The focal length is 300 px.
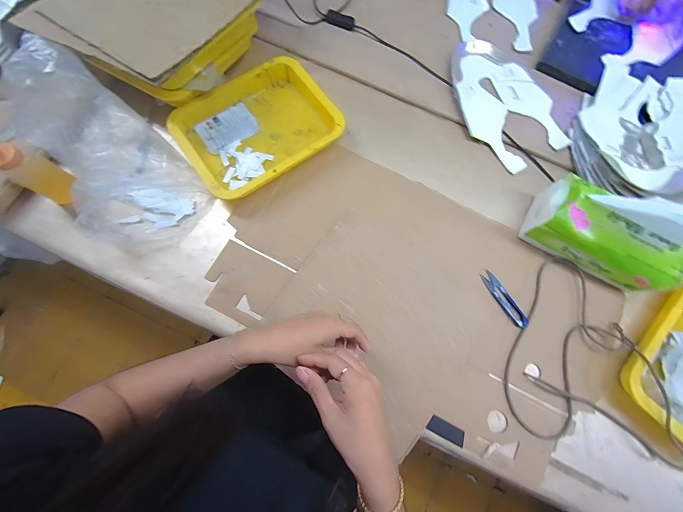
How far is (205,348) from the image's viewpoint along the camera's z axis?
0.355 meters

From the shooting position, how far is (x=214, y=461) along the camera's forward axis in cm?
25.2

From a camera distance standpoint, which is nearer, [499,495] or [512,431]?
[512,431]

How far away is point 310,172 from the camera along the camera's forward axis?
530 millimetres

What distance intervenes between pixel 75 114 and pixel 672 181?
0.957 m

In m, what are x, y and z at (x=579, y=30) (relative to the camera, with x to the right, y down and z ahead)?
(0.474, -0.448, 0.596)

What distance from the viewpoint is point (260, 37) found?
22.45 inches

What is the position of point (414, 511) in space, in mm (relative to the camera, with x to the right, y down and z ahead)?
(248, 866, 1016)

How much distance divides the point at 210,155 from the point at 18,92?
10.14 inches

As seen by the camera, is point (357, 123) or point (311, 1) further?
point (311, 1)

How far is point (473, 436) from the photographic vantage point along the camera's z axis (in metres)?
0.437

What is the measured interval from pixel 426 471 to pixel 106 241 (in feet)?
3.860

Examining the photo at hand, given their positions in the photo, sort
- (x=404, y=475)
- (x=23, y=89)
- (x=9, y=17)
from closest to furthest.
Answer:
1. (x=23, y=89)
2. (x=9, y=17)
3. (x=404, y=475)

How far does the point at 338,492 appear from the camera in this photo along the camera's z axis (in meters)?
0.266

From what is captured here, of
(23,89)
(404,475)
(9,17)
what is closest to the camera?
(23,89)

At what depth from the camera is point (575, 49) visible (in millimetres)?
589

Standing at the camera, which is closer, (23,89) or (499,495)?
(23,89)

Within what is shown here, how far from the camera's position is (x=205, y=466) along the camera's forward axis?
0.243 metres

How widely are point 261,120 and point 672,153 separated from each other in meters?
0.709

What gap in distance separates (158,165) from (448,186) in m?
0.501

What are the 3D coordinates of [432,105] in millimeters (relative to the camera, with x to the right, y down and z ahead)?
(175, -288, 575)

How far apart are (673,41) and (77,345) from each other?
192.8 cm

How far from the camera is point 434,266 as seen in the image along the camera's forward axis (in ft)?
1.619
